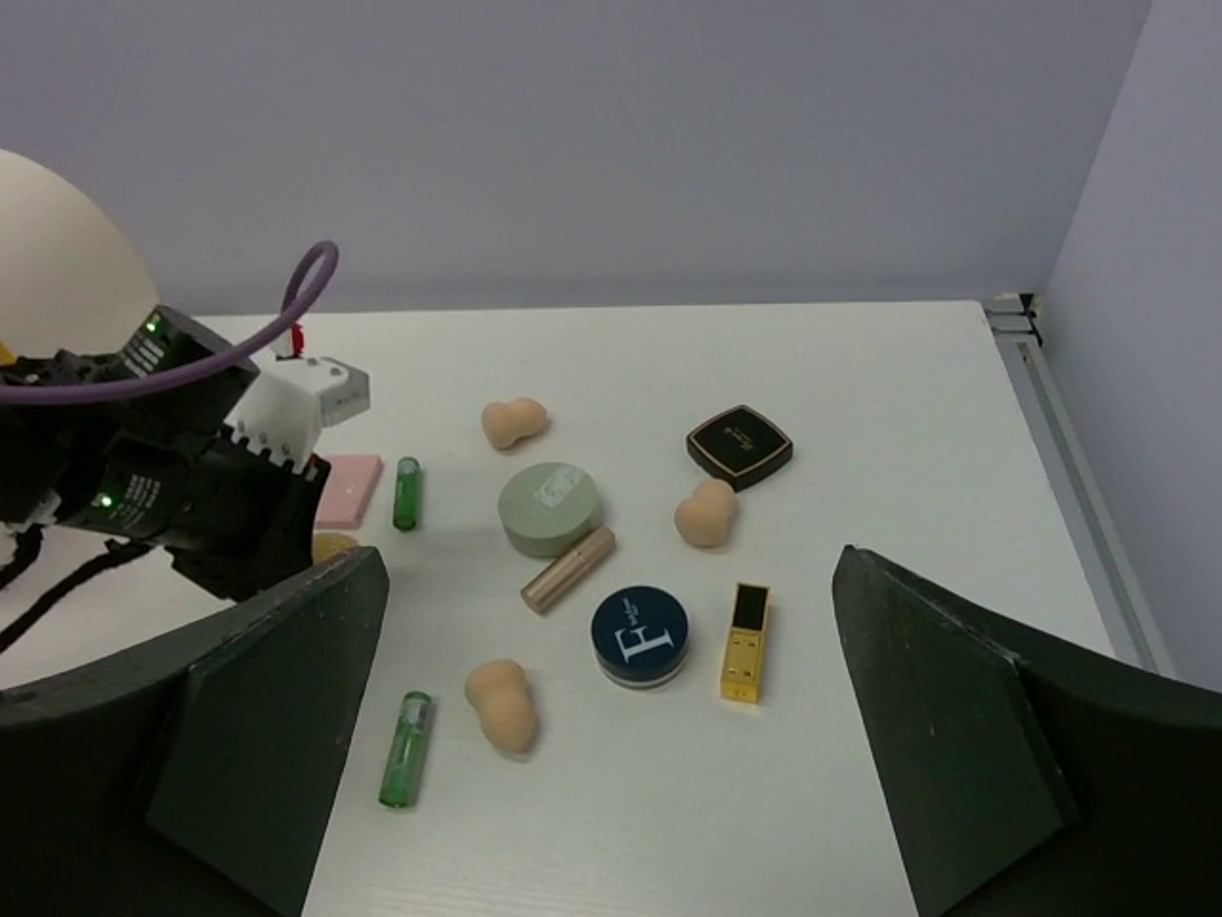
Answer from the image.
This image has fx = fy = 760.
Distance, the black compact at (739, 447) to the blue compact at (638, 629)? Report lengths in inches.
7.2
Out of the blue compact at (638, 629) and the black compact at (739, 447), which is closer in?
blue compact
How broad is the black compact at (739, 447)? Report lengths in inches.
2.7
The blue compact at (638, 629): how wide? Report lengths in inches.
2.4
